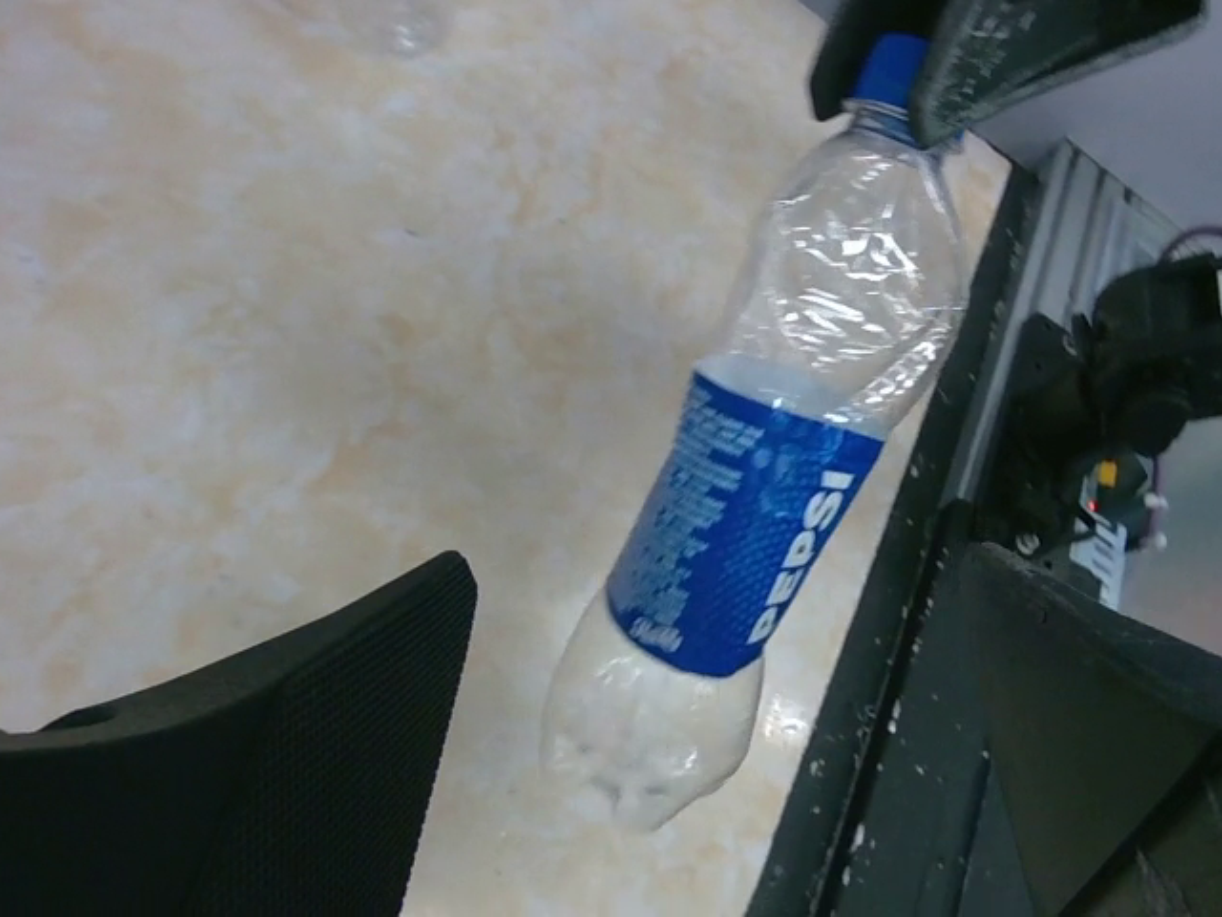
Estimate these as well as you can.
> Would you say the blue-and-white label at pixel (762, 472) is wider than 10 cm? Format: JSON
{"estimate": false}
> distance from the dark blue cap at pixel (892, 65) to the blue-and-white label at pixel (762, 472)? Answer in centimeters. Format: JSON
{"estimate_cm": 10.3}
